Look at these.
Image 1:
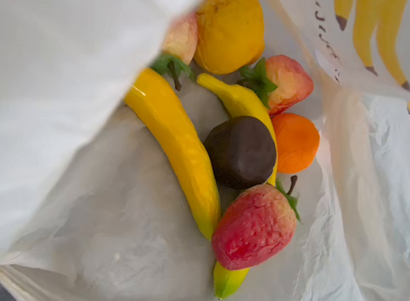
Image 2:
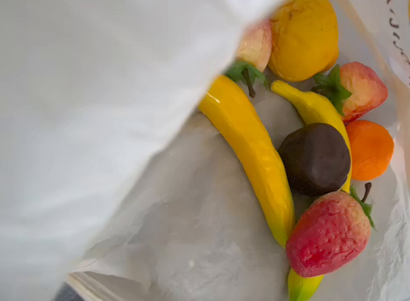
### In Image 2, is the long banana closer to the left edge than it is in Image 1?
no

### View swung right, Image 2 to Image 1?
yes

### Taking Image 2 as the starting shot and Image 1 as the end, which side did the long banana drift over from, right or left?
right

